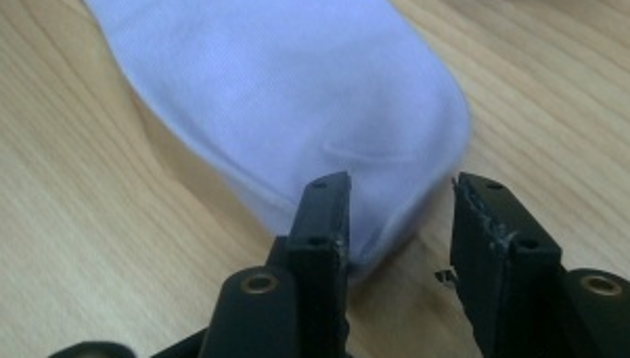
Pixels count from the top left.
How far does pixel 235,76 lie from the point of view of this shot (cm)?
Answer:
13.7 cm.
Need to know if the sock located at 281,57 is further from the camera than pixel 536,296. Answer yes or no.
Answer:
yes
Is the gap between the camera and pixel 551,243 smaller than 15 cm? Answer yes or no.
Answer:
yes
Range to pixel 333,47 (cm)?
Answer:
13.9 cm.
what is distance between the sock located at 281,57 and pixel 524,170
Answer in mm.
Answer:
I get 78 mm.
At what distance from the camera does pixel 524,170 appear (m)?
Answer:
The camera is 0.122 m from pixel 524,170.
